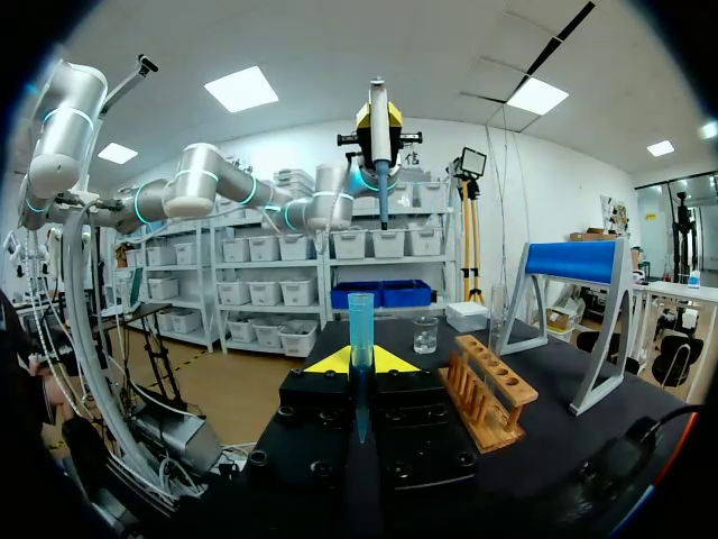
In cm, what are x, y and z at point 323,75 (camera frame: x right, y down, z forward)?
(-36.9, -171.2, 166.2)

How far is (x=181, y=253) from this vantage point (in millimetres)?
2046

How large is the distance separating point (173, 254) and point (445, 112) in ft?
12.374

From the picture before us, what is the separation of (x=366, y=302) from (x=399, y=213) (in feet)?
6.531

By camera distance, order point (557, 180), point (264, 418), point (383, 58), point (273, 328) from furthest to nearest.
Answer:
point (557, 180) > point (273, 328) > point (383, 58) > point (264, 418)

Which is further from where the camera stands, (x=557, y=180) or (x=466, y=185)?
(x=557, y=180)

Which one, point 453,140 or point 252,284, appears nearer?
point 252,284

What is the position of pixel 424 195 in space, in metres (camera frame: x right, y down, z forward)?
(0.537, -0.582, 1.989)

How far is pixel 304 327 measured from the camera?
85.77 inches

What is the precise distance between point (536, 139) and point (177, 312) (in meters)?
5.464

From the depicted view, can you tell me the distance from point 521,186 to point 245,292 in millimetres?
3473

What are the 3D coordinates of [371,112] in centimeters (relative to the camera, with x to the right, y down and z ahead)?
(1.1, -19.8, 27.1)

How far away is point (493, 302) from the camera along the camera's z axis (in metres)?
0.296

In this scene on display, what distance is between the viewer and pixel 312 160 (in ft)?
8.295

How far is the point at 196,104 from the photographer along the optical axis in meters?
1.633

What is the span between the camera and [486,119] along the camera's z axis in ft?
7.532

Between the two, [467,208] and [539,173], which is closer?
[467,208]

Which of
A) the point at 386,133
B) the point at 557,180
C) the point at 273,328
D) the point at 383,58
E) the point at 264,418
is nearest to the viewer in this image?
the point at 386,133

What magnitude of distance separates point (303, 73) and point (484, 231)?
8.286 ft

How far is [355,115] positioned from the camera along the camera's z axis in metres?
2.420

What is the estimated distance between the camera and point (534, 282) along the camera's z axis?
474 millimetres

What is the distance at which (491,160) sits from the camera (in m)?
2.451

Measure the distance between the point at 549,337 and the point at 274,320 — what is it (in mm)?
2354
